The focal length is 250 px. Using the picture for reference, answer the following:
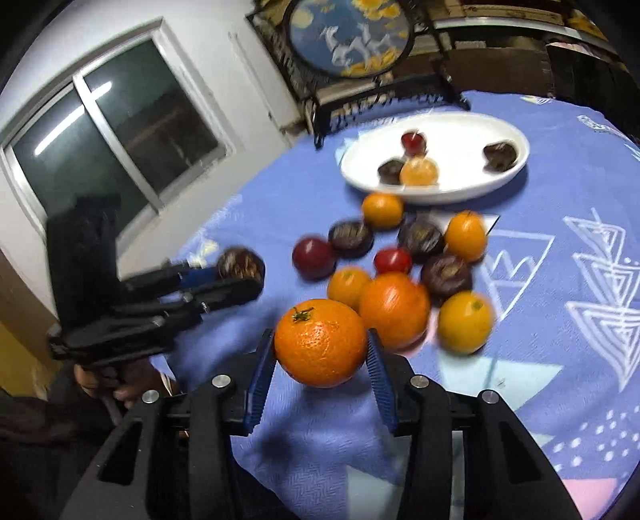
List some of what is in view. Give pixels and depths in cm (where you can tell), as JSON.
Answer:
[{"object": "window", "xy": [109, 124]}, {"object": "orange tangerine", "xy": [320, 341], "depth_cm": 10.1}]

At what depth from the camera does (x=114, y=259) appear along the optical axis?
5.92 inches

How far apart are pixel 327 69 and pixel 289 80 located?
0.317ft

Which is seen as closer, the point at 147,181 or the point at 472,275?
the point at 472,275

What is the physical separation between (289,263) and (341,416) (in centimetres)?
17.2

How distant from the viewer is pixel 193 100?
104.6 cm

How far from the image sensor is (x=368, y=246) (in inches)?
8.75

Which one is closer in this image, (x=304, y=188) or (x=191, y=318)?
(x=191, y=318)

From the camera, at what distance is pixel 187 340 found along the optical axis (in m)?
0.25

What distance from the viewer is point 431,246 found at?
0.18 meters

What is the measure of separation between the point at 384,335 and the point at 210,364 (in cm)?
16.7

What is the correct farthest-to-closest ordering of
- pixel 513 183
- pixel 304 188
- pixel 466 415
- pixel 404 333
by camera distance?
pixel 304 188, pixel 513 183, pixel 404 333, pixel 466 415

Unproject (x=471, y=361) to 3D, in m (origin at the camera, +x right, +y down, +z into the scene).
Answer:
(0.091, 0.054, 0.124)

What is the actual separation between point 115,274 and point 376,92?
0.62m

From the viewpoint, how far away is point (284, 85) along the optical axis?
1301 millimetres

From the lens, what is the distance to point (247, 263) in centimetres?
16.4

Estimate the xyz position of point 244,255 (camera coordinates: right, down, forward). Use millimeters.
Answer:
(-54, -12, 167)

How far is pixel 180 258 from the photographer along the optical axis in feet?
1.34
